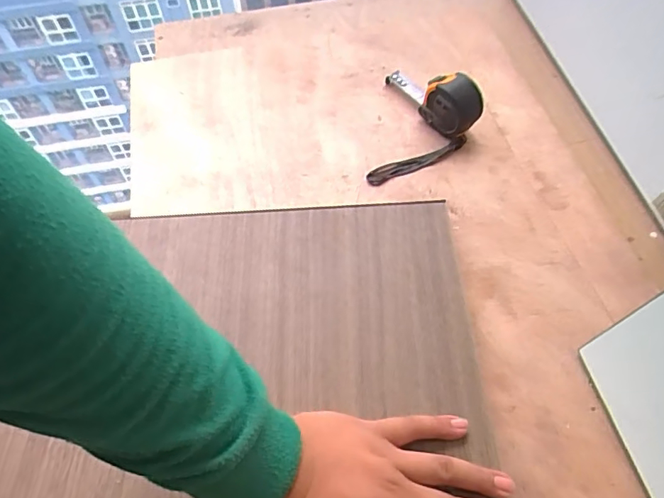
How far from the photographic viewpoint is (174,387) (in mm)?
241

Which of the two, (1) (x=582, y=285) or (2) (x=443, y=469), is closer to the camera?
(2) (x=443, y=469)

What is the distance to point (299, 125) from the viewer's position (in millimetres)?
569

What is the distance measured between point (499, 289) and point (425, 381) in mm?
118

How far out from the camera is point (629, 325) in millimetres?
372

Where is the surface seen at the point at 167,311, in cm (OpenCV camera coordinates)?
(-7.8, 2.9, 24.1)

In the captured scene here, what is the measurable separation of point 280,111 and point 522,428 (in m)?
0.412

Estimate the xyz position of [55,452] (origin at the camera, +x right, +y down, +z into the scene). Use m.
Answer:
(-0.196, 0.145, 0.361)

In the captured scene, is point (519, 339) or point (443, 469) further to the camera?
point (519, 339)

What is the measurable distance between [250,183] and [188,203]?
6.6 cm

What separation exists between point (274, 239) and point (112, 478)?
0.730ft

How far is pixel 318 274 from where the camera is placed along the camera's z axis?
1.444 ft

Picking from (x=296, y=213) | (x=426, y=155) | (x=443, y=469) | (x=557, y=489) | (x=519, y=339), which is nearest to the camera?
(x=443, y=469)

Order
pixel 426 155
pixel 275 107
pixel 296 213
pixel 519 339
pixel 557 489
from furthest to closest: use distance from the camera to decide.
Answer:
pixel 275 107 → pixel 426 155 → pixel 296 213 → pixel 519 339 → pixel 557 489

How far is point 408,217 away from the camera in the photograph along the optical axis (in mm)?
464

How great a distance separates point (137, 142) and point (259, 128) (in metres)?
0.134

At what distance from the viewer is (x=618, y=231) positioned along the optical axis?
0.488 metres

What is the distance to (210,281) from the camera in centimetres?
43.4

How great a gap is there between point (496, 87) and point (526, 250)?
22.7 centimetres

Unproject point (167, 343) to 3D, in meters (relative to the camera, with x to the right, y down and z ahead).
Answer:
(-0.077, 0.044, 0.237)

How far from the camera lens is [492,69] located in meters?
0.606

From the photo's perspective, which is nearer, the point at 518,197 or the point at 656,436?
the point at 656,436

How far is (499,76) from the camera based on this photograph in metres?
0.599
